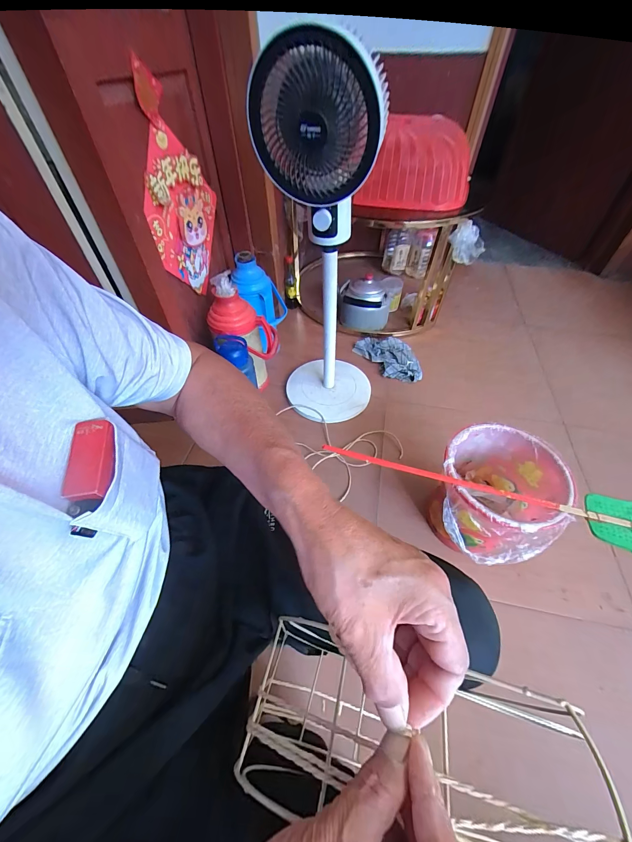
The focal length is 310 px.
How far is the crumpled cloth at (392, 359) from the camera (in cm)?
123.2
